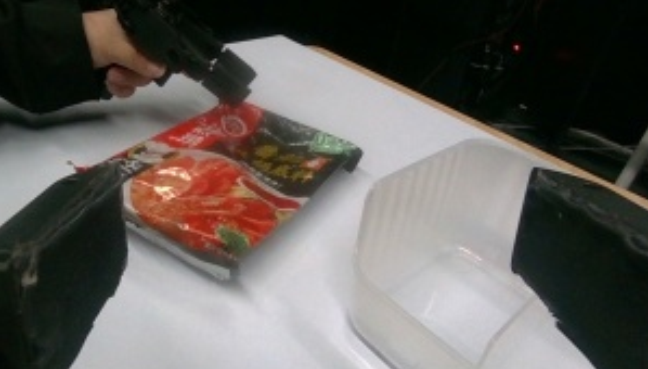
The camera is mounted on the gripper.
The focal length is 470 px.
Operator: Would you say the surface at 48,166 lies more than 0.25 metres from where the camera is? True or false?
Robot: true
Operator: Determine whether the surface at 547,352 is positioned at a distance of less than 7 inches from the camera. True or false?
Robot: false
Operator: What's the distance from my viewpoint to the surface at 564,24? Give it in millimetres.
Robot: About 2105 millimetres from the camera.
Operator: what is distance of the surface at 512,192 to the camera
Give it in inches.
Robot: It's roughly 13 inches from the lens.
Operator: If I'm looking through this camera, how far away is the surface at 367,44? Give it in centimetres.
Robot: Approximately 176 centimetres.
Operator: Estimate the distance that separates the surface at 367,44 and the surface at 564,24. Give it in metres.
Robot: They're about 0.95 metres apart.
